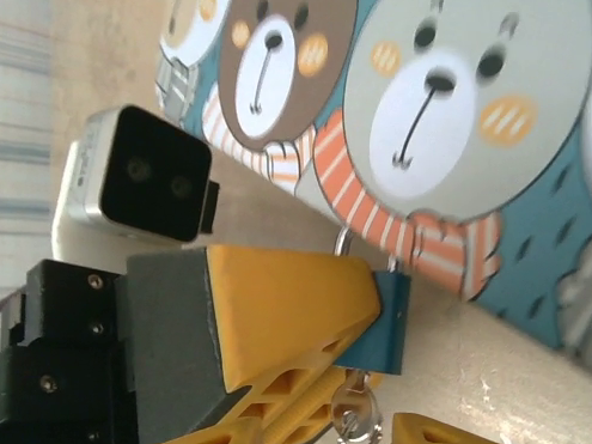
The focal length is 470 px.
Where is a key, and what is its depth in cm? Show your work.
Position in the image: (358, 425)
Edge pixels: (331, 422), (379, 411)
Apparent span = √((379 − 331)² + (422 − 411)²) = 49 px
Physical span ≈ 1.3 cm
Depth = focal length × physical span / apparent span = 470 × 1.3 / 49 = 12.5 cm
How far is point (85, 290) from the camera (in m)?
0.140
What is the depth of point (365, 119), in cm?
8.3
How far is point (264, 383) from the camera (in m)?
0.108
